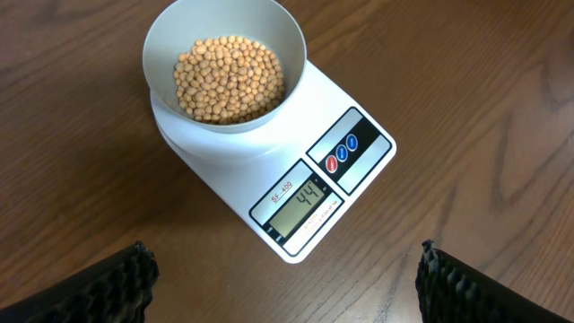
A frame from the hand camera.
Question: How far must I translate sideways so my jaws align with the display in inches?
Answer: Right by 0.6 in

Question: How far must I translate sideways so my jaws align with the white bowl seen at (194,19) in inches?
Answer: Left by 3.1 in

Question: What is the distance that the fingertips are from the white scale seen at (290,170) in inches?
Answer: 6.5 in

Question: How much more must the gripper move forward for its fingers to be level with the white bowl in inches?
Answer: 7.6 in

